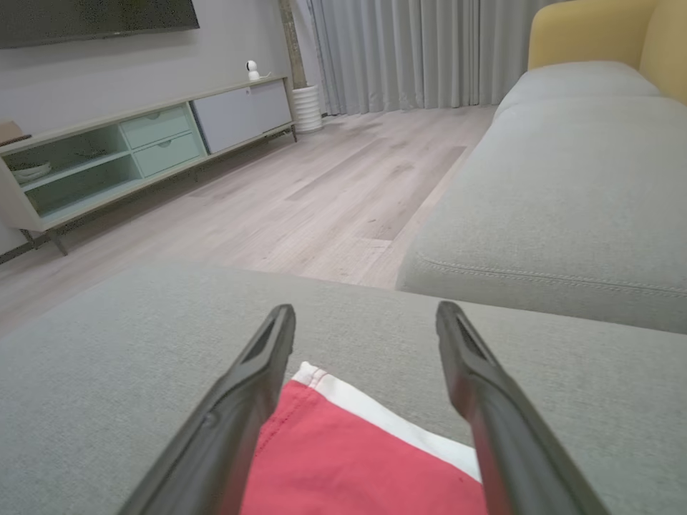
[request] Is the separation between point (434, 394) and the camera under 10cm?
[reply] no
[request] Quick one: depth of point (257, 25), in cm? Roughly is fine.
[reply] Point (257, 25) sits about 298cm away.
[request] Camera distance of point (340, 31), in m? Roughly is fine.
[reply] Estimated at 3.55m.
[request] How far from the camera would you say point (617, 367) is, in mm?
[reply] Maybe 239mm.
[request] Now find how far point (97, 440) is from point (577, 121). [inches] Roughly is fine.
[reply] 42in or so.
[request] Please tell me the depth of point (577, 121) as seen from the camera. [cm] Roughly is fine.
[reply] It's 85cm away.
